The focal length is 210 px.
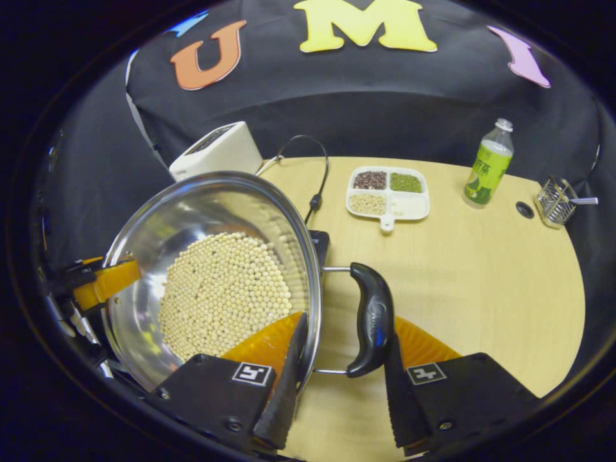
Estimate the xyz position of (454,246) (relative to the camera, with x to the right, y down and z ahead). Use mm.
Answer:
(222, 26, 256)

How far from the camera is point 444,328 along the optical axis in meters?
0.183

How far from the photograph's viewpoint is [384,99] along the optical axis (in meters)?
0.391

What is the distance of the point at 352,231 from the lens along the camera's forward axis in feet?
1.031

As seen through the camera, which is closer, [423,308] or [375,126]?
[423,308]

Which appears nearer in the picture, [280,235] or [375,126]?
[280,235]

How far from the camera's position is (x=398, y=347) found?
8.1 cm

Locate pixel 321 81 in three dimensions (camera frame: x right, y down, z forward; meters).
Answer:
(0.015, -0.429, 0.392)

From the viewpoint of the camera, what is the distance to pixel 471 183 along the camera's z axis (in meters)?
0.272

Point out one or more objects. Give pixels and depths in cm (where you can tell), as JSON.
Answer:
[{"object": "cooktop", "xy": [318, 244]}, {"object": "wire basket", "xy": [557, 202]}, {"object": "green bottle", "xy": [487, 163], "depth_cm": 21.5}, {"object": "pot", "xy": [182, 212], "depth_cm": 20.9}]

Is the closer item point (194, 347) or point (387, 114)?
point (194, 347)

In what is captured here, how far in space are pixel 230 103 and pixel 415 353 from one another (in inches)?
28.03

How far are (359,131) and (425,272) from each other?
447 mm

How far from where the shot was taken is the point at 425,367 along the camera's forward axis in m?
0.055

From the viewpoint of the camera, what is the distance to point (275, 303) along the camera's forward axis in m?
0.170

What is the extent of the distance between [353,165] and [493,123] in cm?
44.1

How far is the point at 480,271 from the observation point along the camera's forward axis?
0.713 ft

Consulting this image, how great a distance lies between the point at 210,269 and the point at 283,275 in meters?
0.088
